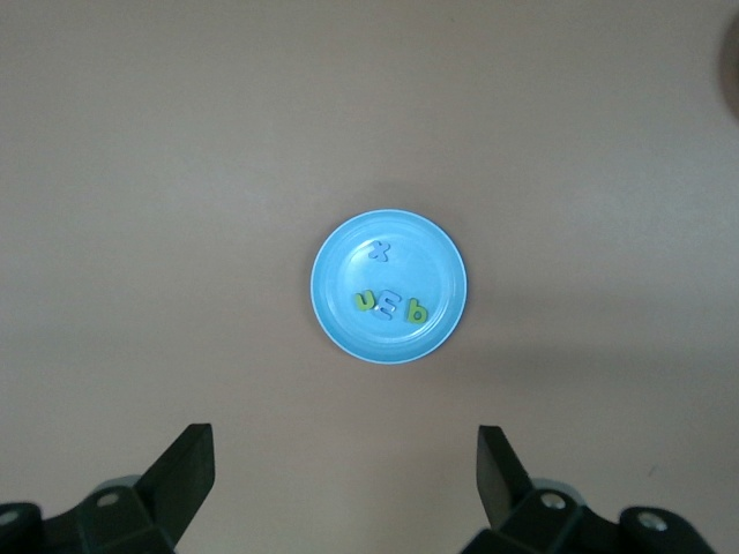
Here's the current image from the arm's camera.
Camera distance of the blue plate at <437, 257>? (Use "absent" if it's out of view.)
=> 23.0 in
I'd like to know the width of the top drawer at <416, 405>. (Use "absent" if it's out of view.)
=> absent
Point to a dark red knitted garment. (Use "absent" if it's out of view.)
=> absent
